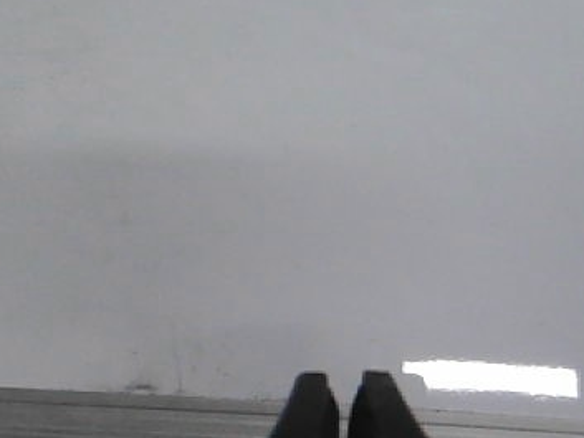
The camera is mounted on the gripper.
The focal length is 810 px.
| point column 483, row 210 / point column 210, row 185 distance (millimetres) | 60 |
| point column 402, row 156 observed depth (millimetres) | 177 |
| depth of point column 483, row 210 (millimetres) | 175 |
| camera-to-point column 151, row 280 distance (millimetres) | 181 |
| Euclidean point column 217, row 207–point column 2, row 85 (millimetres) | 55 |
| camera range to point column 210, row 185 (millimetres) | 181 |
